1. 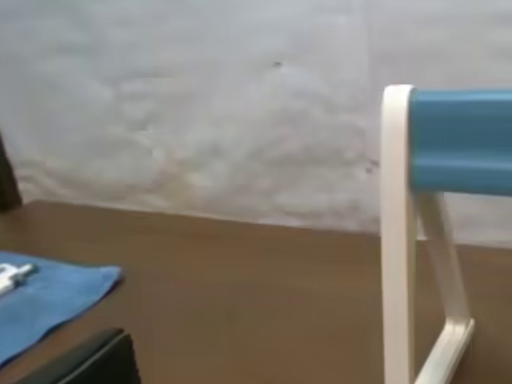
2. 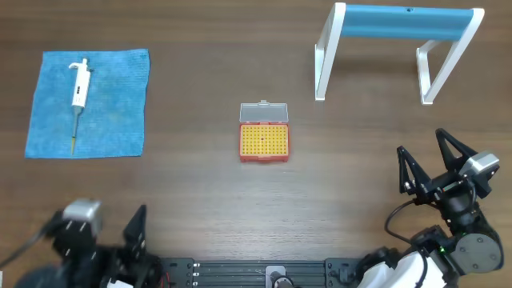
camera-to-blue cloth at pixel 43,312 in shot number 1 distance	774 mm
